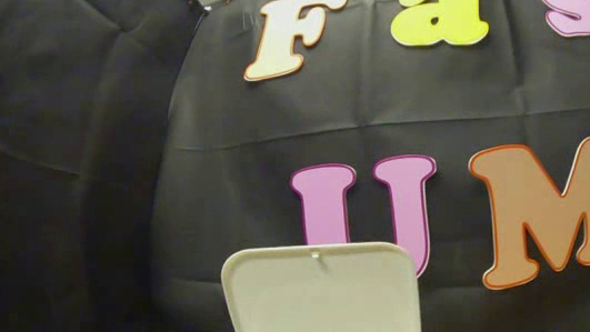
Q: What depth would a depth sensor at the camera report for the surface at column 349, row 79 in millimeters?
A: 756
Q: Which has the larger distance to the camera, the lid at column 322, row 310 or the surface at column 583, row 212?
A: surface at column 583, row 212
Q: Work out whether the surface at column 533, row 211 or the surface at column 407, row 320 is the more distant one.
A: surface at column 533, row 211
Q: Is the surface at column 448, row 72 nearer to the point the photo was taken from than the surface at column 307, row 42? True or false?
A: True.
Q: Tell me the distance from the viewpoint to the surface at column 547, row 190. In millimeters, please.
A: 500
Q: how far the surface at column 407, row 320 from the lid at column 322, row 310
In millimeters, please.
A: 88
